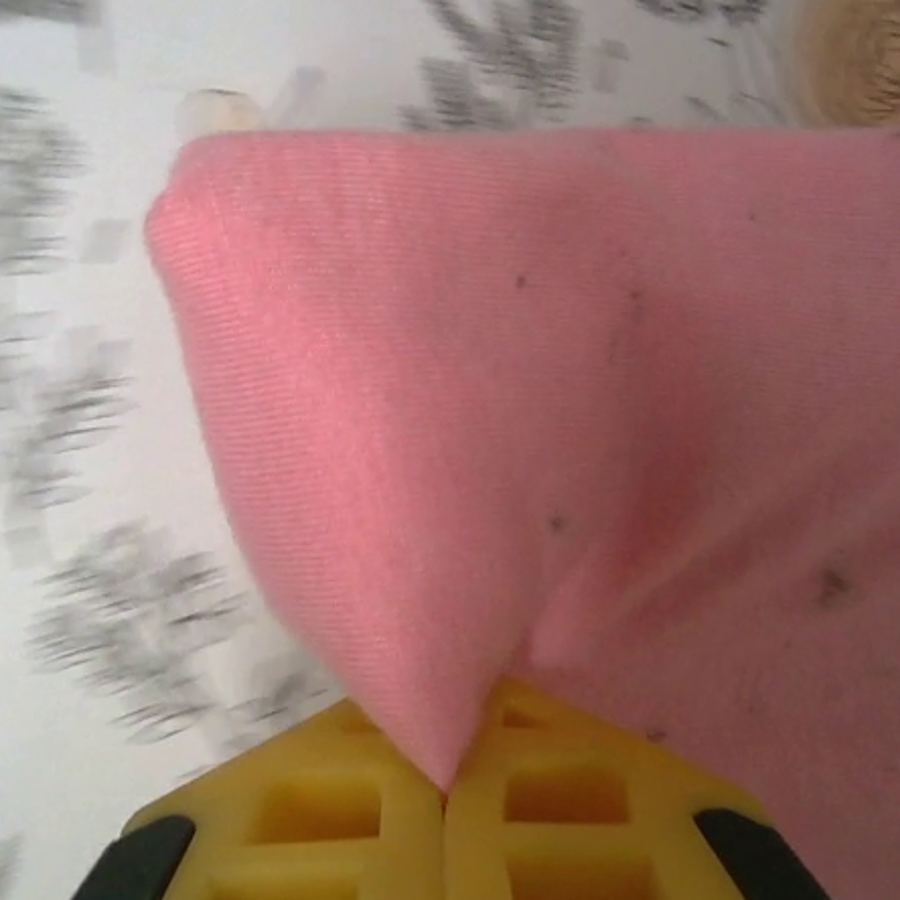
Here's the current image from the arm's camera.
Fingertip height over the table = 0.02 meters
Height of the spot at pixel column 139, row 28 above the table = 0.00 meters
